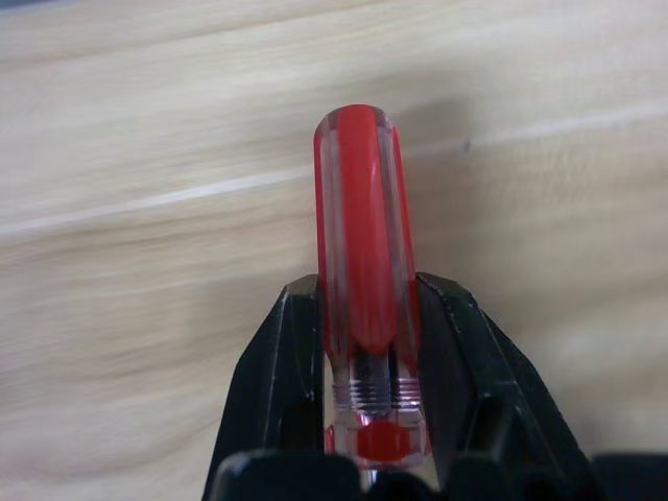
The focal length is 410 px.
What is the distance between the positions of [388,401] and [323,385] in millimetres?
22

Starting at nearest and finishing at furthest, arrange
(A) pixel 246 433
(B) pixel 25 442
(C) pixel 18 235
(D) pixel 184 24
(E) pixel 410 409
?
(A) pixel 246 433
(E) pixel 410 409
(B) pixel 25 442
(C) pixel 18 235
(D) pixel 184 24

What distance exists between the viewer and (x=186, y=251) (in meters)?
0.126

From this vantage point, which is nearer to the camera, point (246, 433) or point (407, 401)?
point (246, 433)

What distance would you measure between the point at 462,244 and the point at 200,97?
0.102 metres

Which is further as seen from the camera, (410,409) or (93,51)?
(93,51)

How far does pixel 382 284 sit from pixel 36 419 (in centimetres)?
10.3

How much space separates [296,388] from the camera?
67 millimetres

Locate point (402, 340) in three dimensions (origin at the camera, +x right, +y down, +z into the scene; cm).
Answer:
(1.5, 1.9, 8.9)

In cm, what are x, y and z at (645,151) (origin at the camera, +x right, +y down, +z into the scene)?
(9.2, -3.0, 12.0)

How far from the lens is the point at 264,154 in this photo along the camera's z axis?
134 mm

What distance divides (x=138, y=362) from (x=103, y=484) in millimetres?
31

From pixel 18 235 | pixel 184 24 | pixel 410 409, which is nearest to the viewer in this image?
pixel 410 409

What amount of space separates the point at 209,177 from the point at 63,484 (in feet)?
0.309

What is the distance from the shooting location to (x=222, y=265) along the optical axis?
12.3cm

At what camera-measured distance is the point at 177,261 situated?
12.5cm

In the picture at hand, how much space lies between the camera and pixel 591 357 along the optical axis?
103mm

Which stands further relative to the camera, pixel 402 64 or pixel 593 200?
pixel 402 64

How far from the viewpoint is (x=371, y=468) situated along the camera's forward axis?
85 mm

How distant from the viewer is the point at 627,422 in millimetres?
97

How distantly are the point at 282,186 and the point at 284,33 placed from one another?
0.206 ft

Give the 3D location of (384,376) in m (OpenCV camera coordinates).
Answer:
(0.011, 0.026, 0.088)

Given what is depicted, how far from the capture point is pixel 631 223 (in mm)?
113
